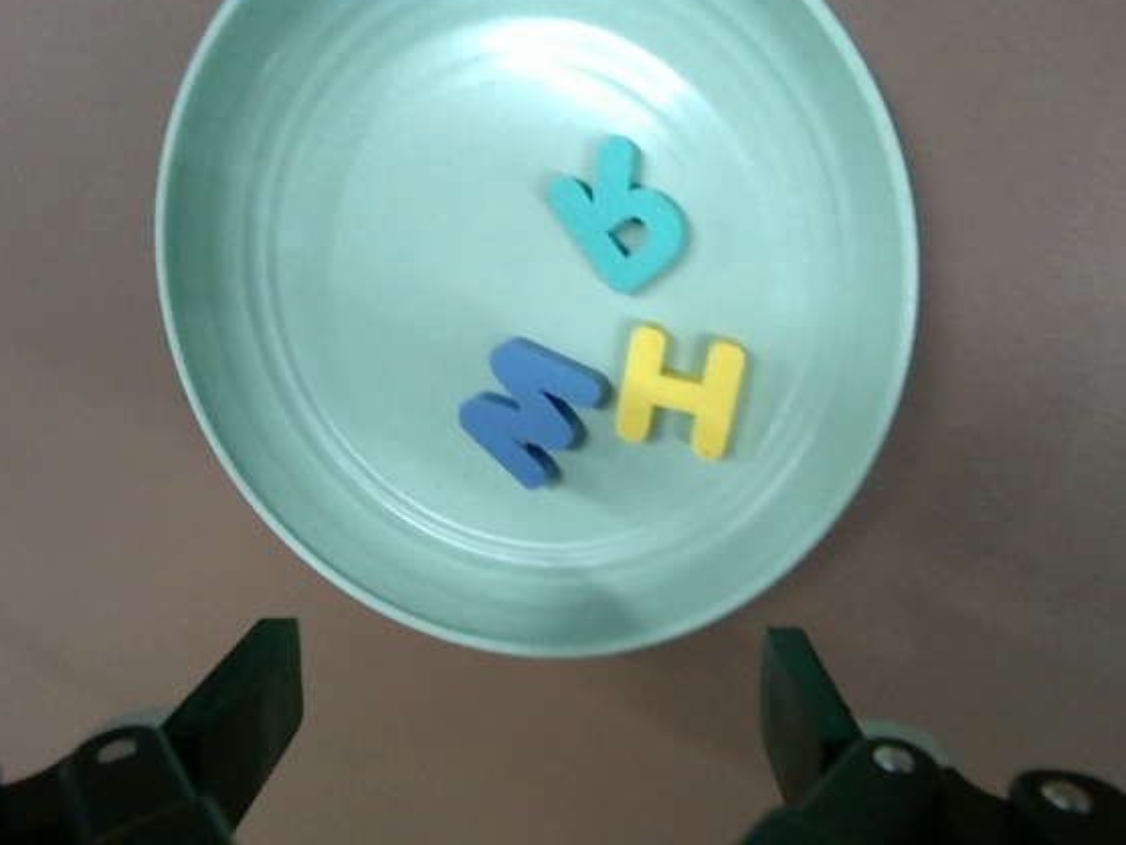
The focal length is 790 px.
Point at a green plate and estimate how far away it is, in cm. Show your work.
Location: (435, 51)
Edge pixels: (158, 264), (916, 264)
Span in pixels = 916 - 158 = 758 px
Physical span ~ 19.6 cm
Depth = focal length * physical span / span in pixels = 790 * 19.6 / 758 = 20.4 cm
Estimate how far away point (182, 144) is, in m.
0.210
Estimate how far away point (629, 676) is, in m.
0.241
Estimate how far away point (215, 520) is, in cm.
26.9
